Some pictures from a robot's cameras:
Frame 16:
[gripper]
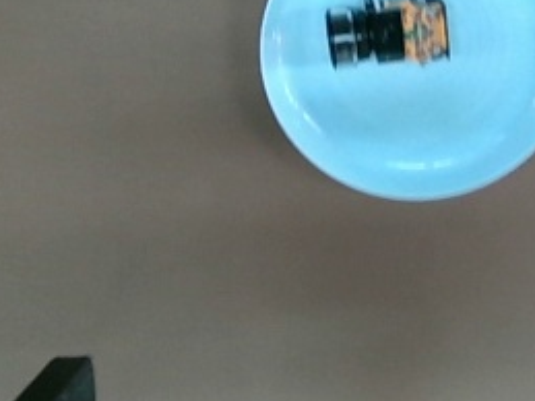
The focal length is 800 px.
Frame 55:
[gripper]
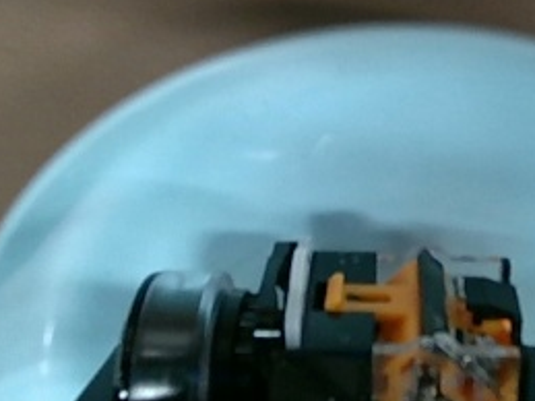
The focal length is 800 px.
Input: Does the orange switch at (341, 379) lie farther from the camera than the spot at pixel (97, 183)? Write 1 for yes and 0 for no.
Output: 0
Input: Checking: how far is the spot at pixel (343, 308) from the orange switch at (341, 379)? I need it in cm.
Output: about 1.1 centimetres
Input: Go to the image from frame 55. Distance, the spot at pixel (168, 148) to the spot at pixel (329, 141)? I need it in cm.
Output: about 3.1 centimetres
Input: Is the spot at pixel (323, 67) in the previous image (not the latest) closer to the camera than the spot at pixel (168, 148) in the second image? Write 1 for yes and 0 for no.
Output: 0
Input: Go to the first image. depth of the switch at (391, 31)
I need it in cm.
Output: about 42.9 centimetres
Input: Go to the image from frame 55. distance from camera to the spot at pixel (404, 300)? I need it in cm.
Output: about 13.5 centimetres
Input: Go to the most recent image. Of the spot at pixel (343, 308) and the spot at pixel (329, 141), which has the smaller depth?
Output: the spot at pixel (343, 308)
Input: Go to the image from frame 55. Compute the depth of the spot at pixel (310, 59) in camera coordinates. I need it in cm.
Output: about 14.1 centimetres
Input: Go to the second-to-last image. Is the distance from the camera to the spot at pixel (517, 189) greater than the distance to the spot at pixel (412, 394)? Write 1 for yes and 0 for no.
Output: 0
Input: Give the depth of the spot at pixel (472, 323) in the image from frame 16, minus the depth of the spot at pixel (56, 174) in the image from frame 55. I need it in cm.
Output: 39.2 centimetres
